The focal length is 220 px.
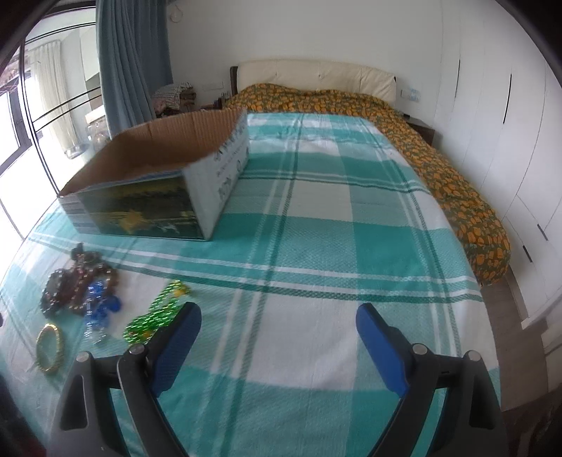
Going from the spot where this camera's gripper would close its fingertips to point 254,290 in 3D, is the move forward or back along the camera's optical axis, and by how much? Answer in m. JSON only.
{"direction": "forward", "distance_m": 0.052}

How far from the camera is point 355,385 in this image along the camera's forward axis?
121 mm

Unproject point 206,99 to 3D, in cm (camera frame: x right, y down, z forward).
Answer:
(-84.1, -171.8, 206.1)

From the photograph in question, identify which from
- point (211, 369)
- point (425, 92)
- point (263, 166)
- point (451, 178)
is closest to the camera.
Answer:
point (211, 369)

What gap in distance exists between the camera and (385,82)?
1.547m

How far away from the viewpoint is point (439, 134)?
67.76 inches

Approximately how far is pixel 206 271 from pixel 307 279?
0.310ft

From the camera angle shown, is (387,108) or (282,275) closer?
(282,275)

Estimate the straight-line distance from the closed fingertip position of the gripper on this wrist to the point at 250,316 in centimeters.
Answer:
4.7

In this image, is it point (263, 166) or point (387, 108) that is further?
point (387, 108)

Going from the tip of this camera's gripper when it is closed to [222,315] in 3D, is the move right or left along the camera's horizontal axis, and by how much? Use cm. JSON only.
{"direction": "left", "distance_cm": 4.6}

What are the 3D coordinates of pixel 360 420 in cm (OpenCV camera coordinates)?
(5.7, 12.0, 10.2)

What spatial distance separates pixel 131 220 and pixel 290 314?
0.205 metres

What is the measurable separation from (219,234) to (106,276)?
0.149 metres

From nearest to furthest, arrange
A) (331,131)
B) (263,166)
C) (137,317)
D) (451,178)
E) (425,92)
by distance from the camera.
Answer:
(137,317), (263,166), (331,131), (451,178), (425,92)

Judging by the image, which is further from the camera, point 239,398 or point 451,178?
point 451,178

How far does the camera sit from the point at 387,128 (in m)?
1.356

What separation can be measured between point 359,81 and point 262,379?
7.920 feet

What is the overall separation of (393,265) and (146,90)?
7.257 feet

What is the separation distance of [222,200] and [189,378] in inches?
7.23

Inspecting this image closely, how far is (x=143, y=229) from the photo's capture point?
0.221 m

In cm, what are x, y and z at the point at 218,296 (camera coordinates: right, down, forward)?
(-5.1, 4.6, 17.8)

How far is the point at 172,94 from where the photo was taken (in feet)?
5.610

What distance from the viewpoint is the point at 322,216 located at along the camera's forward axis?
24.1 centimetres

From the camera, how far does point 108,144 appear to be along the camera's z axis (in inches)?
11.73

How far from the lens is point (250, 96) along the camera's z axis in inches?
65.73

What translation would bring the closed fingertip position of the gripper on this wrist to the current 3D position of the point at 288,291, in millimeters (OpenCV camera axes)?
(9, 4, 50)
